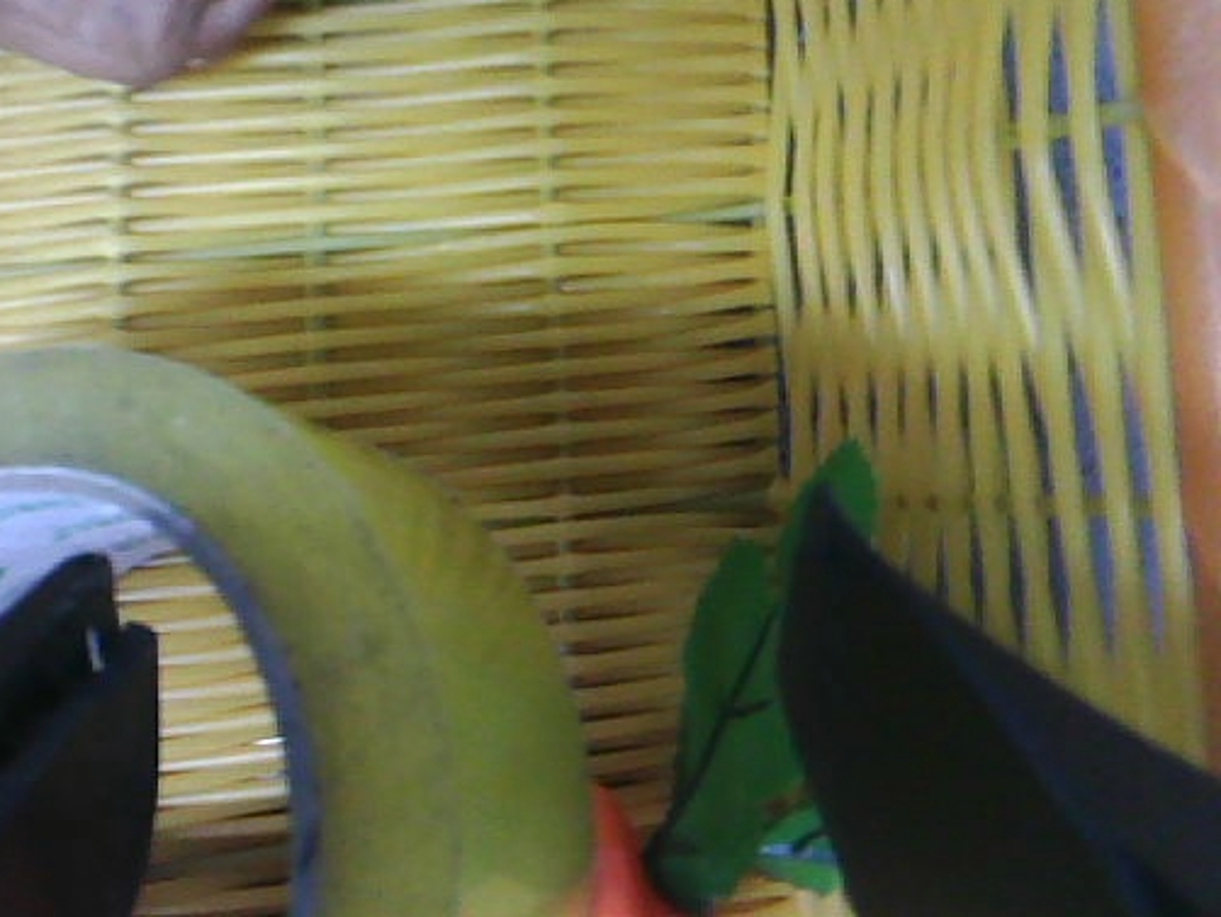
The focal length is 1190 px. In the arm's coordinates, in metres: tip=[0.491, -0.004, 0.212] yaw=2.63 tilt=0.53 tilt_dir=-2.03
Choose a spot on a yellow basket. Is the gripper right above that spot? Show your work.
Yellow basket: pixel (716, 169)
Going straight down, the gripper lands at: (468, 624)
Offset right in the image ≈ 0.042 m
Offset up in the image ≈ 0.068 m
Image right, in the arm's axes = (cos(yaw), sin(yaw)) = (cos(2.63), sin(2.63)) = (-0.872, 0.490)
Image up, in the arm's axes = (-sin(yaw), cos(yaw)) = (-0.490, -0.872)
Move = offset right × image right + offset up × image up = 0.042 × (-0.872, 0.490) + 0.068 × (-0.490, -0.872) = (-0.070, -0.039) m
Target = tip + move = (0.491, -0.004) + (-0.070, -0.039) = (0.421, -0.043) m
Length of the move = √((-0.070)² + (-0.039)²) = 0.080 m
Lined up (within 0.02 m)? 0.080 ≥ 0.02, so no
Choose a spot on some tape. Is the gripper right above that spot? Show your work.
Tape: pixel (390, 626)
Going straight down, the gripper lands at: (468, 624)
Offset right in the image ≈ -0.007 m
Offset up in the image ≈ 0.001 m
Image right, in the arm's axes = (cos(yaw), sin(yaw)) = (cos(2.63), sin(2.63)) = (-0.872, 0.490)
Image up, in the arm's axes = (-sin(yaw), cos(yaw)) = (-0.490, -0.872)
Move = offset right × image right + offset up × image up = -0.007 × (-0.872, 0.490) + 0.001 × (-0.490, -0.872) = (0.006, -0.004) m
Target = tip + move = (0.491, -0.004) + (0.006, -0.004) = (0.497, -0.008) m
Length of the move = √(0.006² + (-0.004)²) = 0.007 m
Lined up (within 0.02 m)? 0.007 < 0.02, so yes
